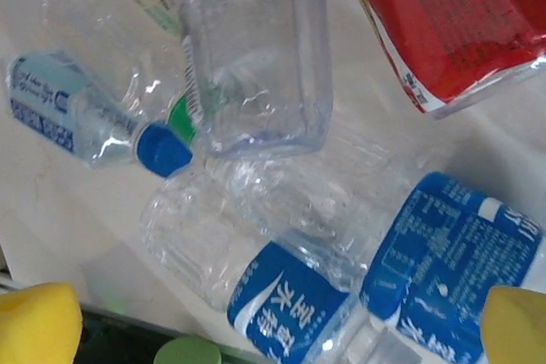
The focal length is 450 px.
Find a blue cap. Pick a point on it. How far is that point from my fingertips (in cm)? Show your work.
Where the fingertips would meet: pixel (281, 308), depth: about 9.4 cm
Blue cap: pixel (164, 152), depth: about 26.5 cm
Ahead = object depth - fingertip depth = 26.5 - 9.4 = 17.1 cm
Right of the fingertips: about -6.7 cm
Down from the fingertips: about -3.0 cm
Distance = sqrt(ahead^2 + right^2 + down^2) = sqrt(17.1^2 + (-6.7)^2 + (-3.0)^2) = 18.6 cm
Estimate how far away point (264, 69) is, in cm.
14.9
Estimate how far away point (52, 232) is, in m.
0.472
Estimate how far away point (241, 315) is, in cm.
21.8
